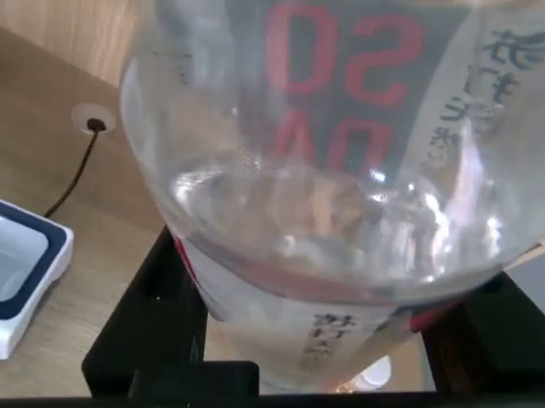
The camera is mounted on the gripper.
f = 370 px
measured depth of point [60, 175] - 0.462 m
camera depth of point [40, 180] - 0.445 m
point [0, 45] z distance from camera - 0.509 m
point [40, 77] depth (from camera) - 0.522 m
